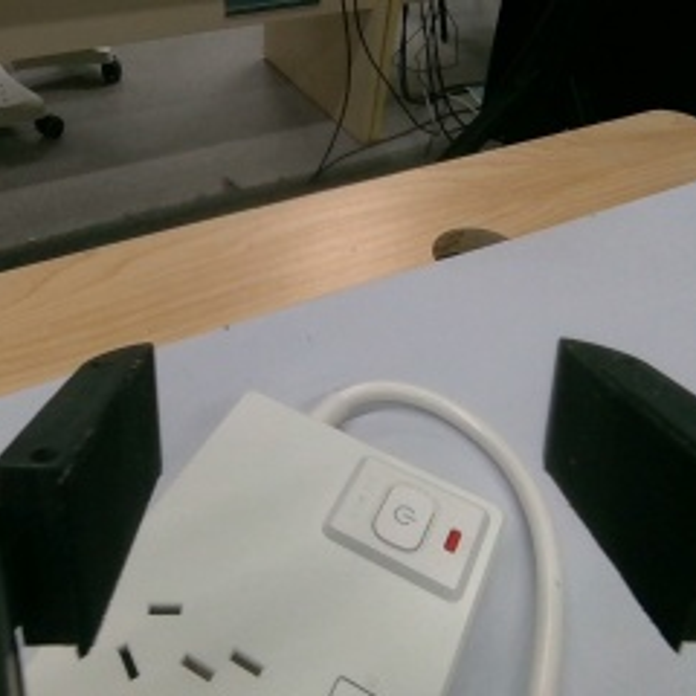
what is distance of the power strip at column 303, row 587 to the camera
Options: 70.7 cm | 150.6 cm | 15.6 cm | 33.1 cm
15.6 cm
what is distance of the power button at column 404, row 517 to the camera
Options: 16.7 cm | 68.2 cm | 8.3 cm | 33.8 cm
16.7 cm
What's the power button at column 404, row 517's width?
1.2 cm.
